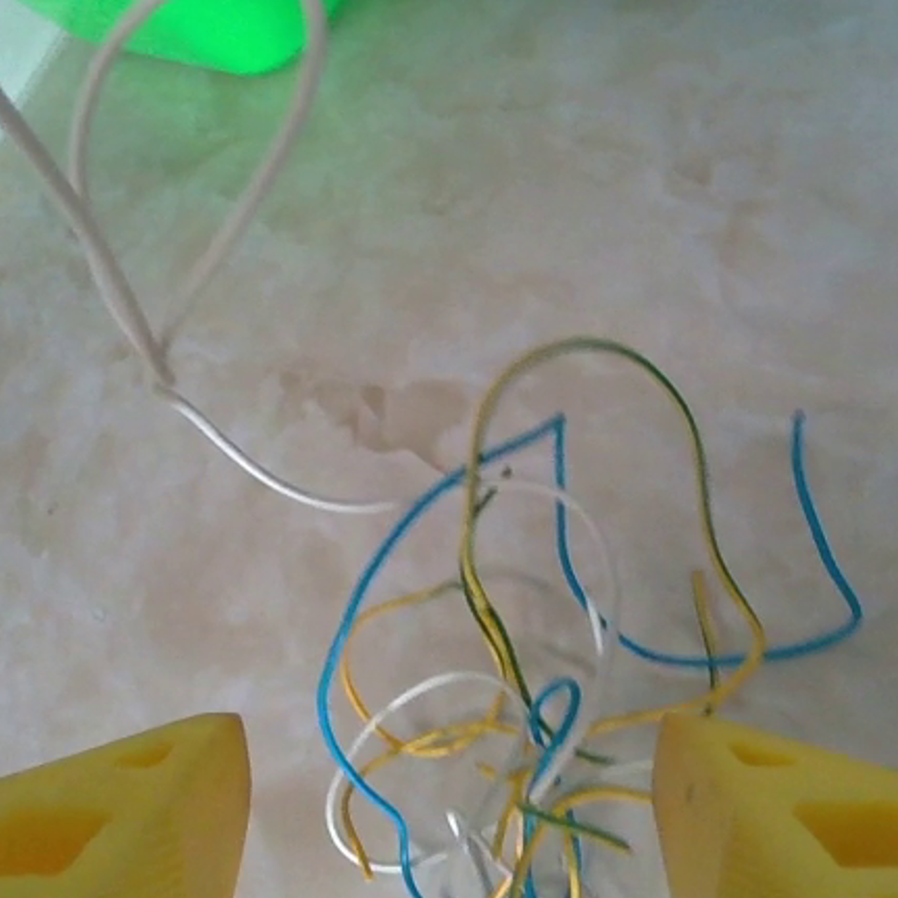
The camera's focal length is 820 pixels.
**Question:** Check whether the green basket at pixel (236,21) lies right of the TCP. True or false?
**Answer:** false

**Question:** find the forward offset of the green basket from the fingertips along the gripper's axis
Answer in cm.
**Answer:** about 29.3 centimeters

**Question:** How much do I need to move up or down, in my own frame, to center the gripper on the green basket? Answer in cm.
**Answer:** 8.4 centimeters up

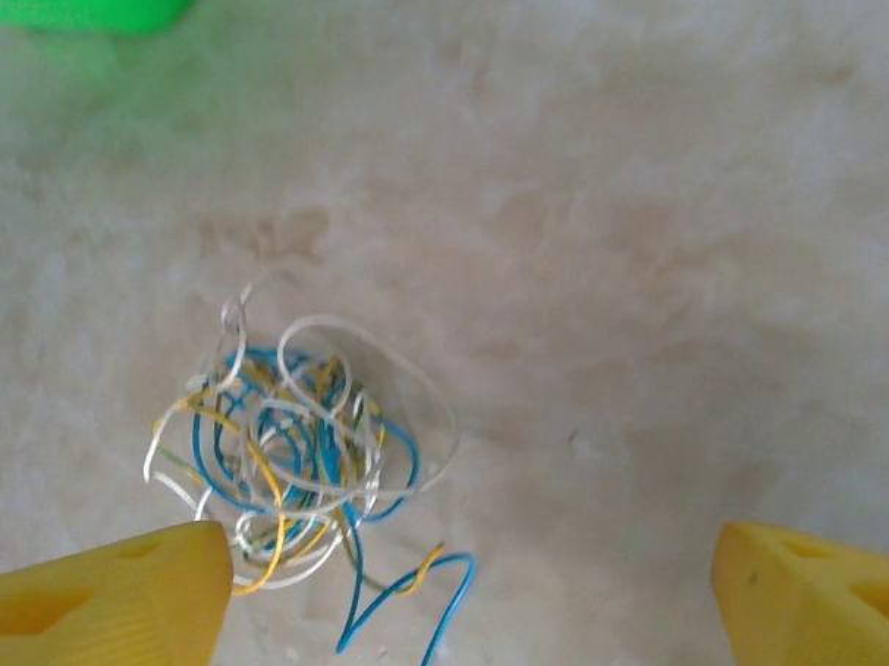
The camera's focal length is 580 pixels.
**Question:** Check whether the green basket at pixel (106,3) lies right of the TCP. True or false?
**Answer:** false

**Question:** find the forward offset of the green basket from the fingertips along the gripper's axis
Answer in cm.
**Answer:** about 29.8 centimeters

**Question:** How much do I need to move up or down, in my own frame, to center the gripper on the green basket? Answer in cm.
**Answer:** 9.9 centimeters up

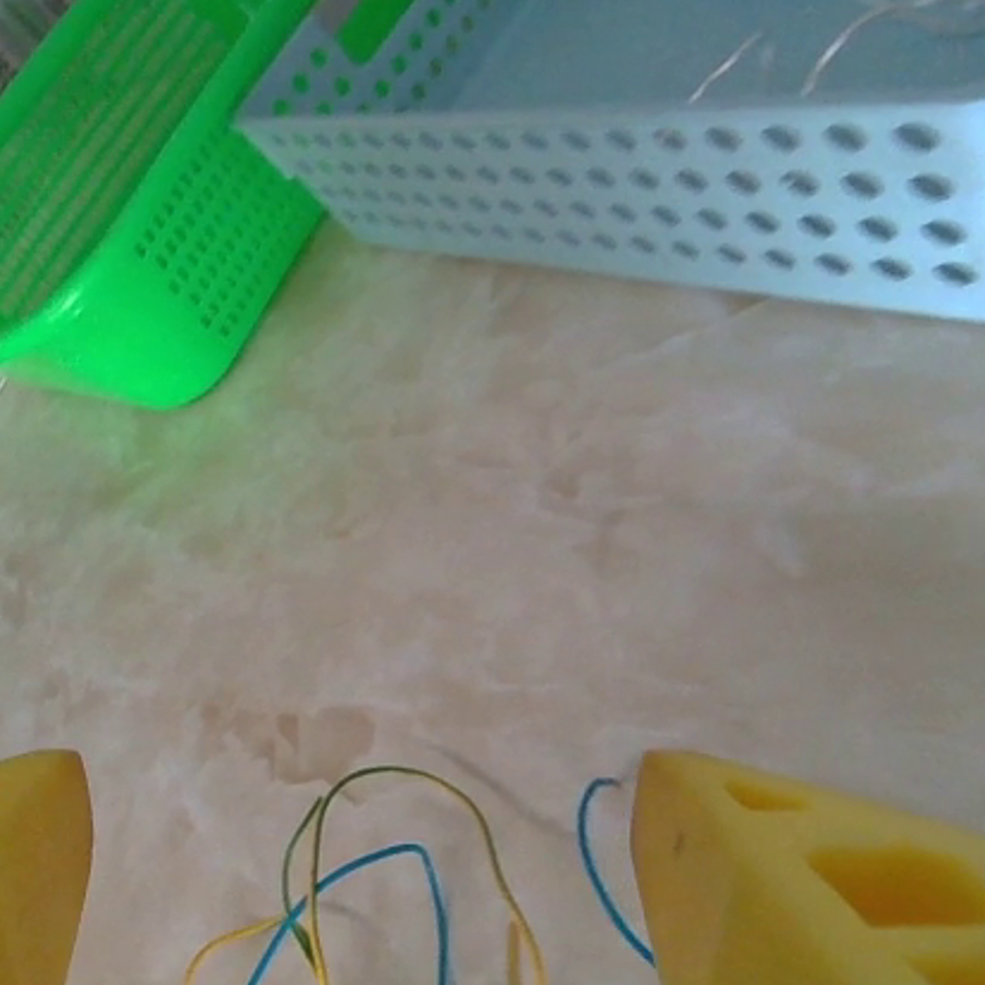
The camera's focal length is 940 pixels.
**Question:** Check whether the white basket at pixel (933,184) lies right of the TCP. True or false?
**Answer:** true

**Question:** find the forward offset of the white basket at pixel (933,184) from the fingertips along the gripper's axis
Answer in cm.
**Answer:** about 13.8 centimeters

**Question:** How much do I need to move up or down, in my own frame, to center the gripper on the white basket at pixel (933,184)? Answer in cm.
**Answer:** 3.5 centimeters up

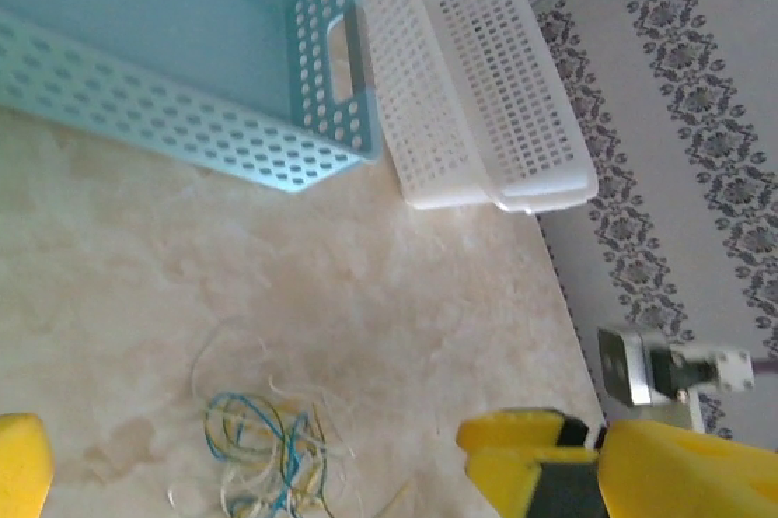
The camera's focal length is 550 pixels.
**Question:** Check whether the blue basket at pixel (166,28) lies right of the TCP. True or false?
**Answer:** false

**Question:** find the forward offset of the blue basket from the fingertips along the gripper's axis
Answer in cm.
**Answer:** about 35.8 centimeters

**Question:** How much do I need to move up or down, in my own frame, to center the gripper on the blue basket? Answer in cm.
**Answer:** 3.8 centimeters up

